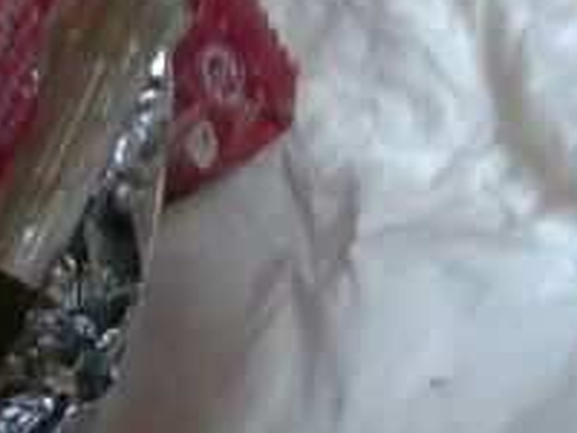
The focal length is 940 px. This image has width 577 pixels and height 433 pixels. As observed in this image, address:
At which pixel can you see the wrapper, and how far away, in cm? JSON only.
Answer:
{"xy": [7, 287], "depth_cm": 10.7}

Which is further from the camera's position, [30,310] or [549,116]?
[549,116]

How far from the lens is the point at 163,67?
11.8cm

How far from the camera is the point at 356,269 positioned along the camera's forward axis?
159 mm

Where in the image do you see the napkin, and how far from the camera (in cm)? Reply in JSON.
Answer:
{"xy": [523, 255], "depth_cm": 16.2}

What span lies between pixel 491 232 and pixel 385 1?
41 millimetres

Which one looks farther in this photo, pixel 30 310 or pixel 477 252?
pixel 477 252

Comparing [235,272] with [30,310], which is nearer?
[30,310]

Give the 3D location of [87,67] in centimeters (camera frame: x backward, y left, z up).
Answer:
(-11.4, 2.5, 1.8)

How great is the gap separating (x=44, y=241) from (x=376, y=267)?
2.55 inches

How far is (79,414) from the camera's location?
0.389 ft

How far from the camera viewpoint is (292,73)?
0.495ft

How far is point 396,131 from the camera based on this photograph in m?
0.16

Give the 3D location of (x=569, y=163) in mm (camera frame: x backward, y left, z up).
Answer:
(-164, -43, 8)

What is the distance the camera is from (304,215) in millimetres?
157

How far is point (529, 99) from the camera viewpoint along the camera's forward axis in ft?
0.53

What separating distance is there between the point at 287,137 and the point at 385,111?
0.02 meters

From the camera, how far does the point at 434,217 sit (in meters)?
0.16
